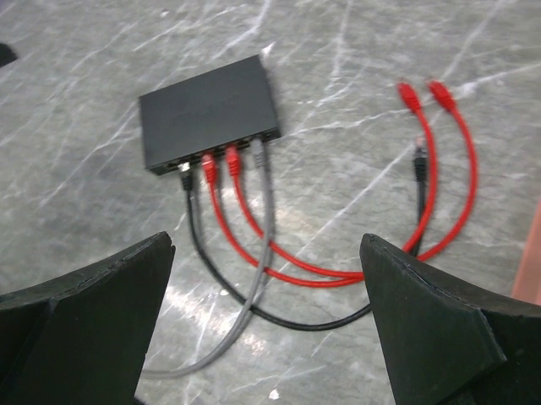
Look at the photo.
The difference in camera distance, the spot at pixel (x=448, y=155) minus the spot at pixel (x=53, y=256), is -7.3 centimetres.
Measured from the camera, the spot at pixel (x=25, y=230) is 42.5 centimetres away.
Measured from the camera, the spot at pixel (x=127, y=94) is 44.6 centimetres away.
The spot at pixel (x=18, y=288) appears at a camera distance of 40.4 centimetres.
